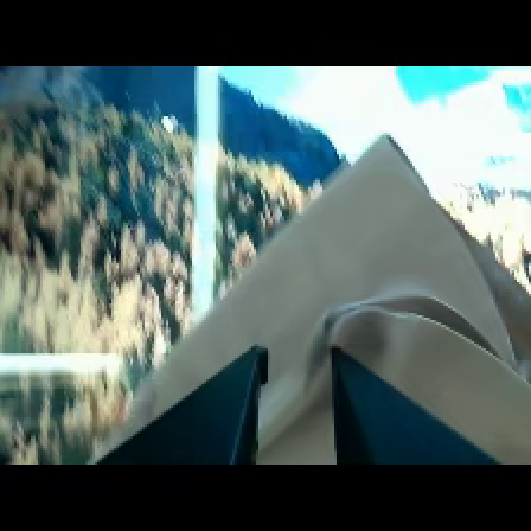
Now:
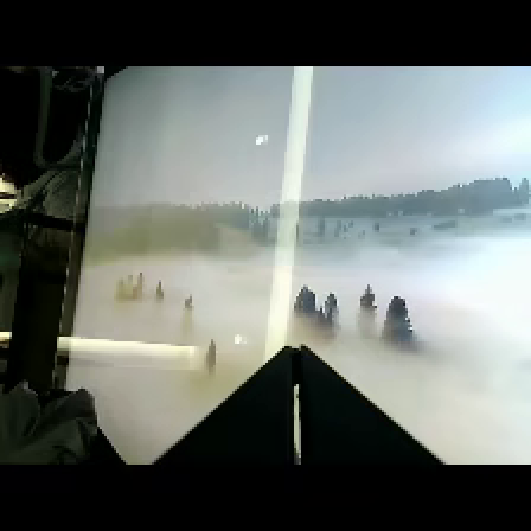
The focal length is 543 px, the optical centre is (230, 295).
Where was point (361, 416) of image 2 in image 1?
on the gripper
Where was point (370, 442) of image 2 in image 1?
on the gripper
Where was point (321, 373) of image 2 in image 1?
on the gripper
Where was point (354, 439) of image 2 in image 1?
on the gripper
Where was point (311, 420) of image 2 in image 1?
on the gripper
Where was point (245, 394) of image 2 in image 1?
on the gripper
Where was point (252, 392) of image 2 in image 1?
on the gripper
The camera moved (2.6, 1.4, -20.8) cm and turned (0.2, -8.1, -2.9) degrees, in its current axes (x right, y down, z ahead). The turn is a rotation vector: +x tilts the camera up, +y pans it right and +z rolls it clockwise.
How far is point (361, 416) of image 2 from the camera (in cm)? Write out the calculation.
In image 1: it moves with the camera, so can't triangulate
Estimated depth ≈ 11.8 cm
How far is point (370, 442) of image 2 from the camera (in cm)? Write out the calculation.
In image 1: it moves with the camera, so can't triangulate
Estimated depth ≈ 10.6 cm
